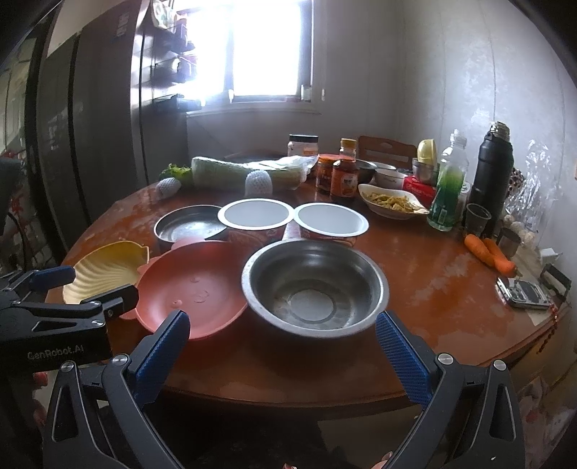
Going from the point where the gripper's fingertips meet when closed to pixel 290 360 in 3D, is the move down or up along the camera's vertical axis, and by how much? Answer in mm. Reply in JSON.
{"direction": "down", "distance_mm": 65}

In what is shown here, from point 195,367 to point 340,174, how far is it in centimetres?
45.1

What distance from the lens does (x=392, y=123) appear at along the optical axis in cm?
130.8

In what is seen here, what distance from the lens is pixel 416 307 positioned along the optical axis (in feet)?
0.769

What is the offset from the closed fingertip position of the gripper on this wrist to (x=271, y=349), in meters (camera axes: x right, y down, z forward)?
(-0.013, 0.059, 0.064)

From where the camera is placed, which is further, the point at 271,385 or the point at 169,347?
the point at 271,385

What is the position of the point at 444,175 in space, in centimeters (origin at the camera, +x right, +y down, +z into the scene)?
(34.3, -15.5, 37.3)

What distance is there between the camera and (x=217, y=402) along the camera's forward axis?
0.145 meters

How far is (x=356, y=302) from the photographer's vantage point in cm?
23.6

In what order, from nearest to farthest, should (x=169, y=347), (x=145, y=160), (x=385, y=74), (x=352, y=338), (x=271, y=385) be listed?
(x=169, y=347)
(x=271, y=385)
(x=352, y=338)
(x=145, y=160)
(x=385, y=74)

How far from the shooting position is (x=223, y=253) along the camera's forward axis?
286 mm

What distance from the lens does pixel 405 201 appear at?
496 millimetres

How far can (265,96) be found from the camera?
4.196 ft

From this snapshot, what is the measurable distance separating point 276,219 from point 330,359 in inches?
9.09

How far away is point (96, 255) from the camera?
0.255 m

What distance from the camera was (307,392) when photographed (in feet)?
0.509

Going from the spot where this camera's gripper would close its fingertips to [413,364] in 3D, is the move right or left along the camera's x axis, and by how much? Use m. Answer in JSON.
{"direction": "right", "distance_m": 0.049}

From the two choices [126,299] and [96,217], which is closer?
[126,299]

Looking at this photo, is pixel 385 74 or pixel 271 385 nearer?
pixel 271 385

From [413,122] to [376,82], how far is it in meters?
0.382

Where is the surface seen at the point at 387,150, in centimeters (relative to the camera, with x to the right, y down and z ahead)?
(65.4, -61.3, 122.1)

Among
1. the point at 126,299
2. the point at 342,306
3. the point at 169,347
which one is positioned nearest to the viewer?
the point at 169,347

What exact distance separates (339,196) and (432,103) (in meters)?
1.123

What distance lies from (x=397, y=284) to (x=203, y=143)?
151.5 cm

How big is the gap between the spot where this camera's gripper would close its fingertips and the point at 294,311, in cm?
10.7

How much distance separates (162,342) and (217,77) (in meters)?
1.724

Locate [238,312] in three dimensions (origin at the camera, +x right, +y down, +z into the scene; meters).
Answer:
(-0.047, 0.066, 0.215)
